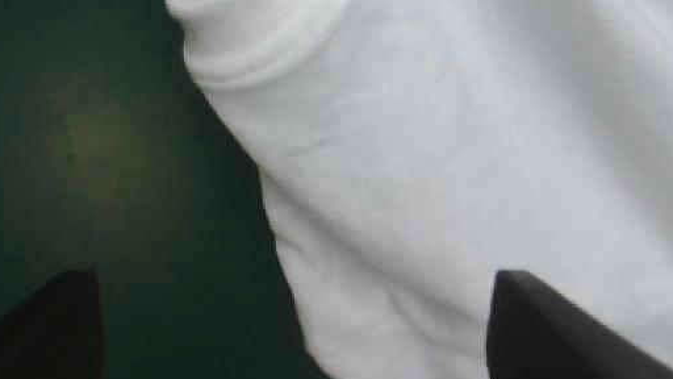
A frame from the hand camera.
What would it take, sideways and vertically, for the arm to point at the sleeve hem at (x=272, y=33)? No need to be exact. Answer in a sentence.
To center the sleeve hem at (x=272, y=33) on the tool axis, the gripper moves 7 mm left and 36 mm up.
Going 180 mm along the direction the fingers point: short of the sleeve hem at (x=272, y=33) still? Yes or no?
No.
